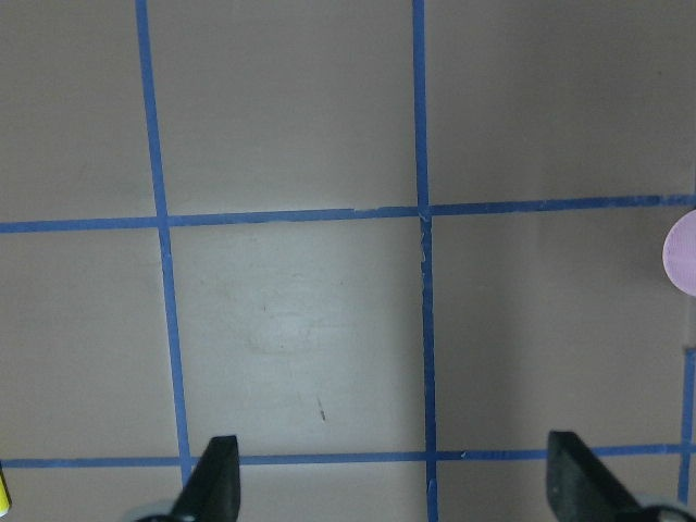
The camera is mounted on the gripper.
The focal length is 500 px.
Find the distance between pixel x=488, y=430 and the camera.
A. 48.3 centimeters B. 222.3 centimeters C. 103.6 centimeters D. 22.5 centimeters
A
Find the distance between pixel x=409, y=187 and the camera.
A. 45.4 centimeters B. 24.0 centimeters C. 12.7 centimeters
A
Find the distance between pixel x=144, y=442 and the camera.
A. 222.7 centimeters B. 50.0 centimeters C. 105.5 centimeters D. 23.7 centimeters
B
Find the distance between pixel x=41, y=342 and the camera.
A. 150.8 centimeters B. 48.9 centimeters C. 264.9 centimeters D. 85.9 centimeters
B
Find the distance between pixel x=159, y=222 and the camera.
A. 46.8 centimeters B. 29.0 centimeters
A
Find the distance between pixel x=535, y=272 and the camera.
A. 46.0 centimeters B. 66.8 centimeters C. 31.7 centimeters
A
